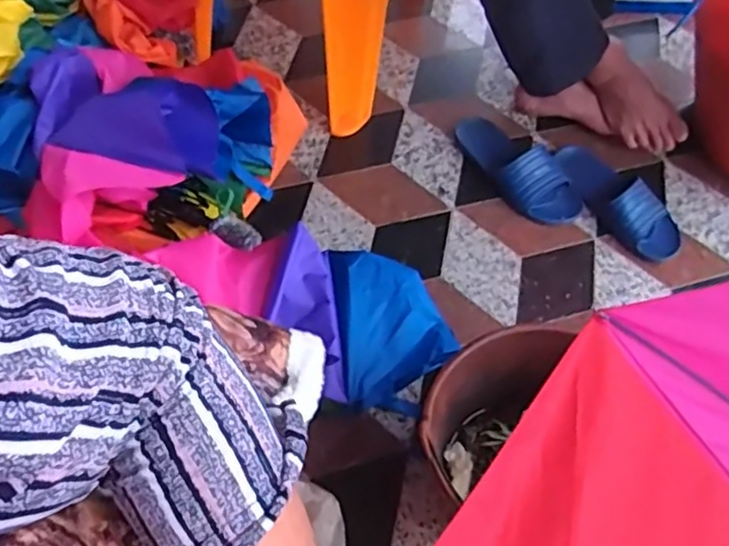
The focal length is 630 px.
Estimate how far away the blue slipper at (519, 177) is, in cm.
109.4
